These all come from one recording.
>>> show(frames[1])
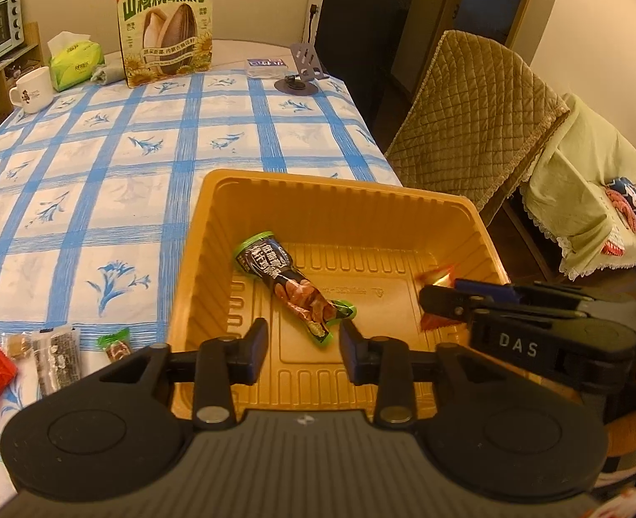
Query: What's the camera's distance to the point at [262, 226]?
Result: about 29.6 cm
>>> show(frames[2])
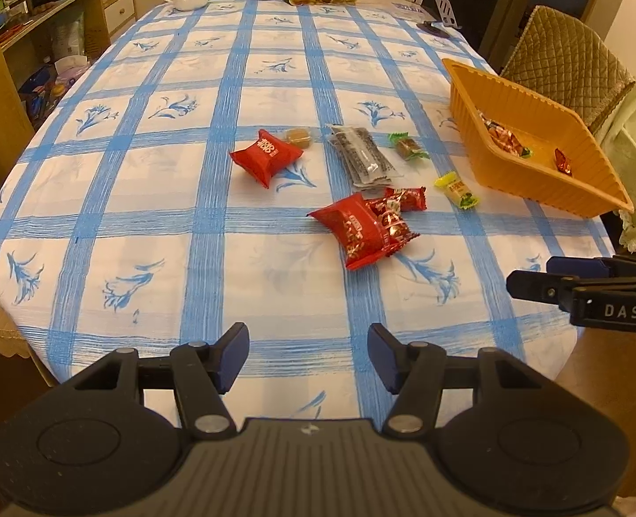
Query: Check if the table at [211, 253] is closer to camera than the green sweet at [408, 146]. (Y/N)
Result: Y
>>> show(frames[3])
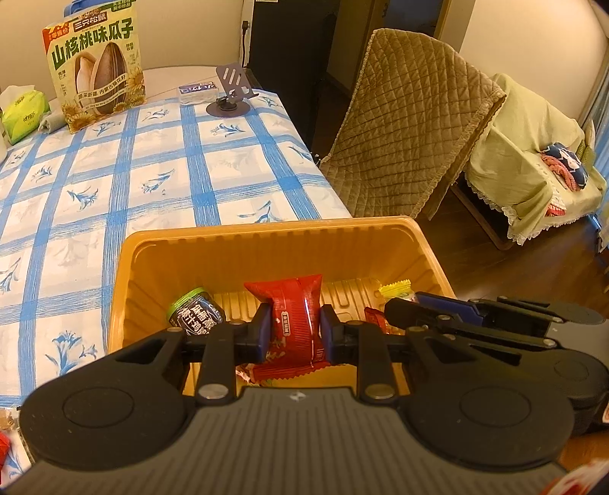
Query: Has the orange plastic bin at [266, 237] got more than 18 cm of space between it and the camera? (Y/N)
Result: Y
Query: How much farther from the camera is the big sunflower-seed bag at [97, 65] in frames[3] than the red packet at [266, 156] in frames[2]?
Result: 9.8 cm
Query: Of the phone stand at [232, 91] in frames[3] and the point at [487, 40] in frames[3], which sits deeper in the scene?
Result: the point at [487, 40] in frames[3]
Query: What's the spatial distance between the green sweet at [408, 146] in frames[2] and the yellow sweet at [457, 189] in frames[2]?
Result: about 6.9 cm
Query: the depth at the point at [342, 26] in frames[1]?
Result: about 80.4 cm
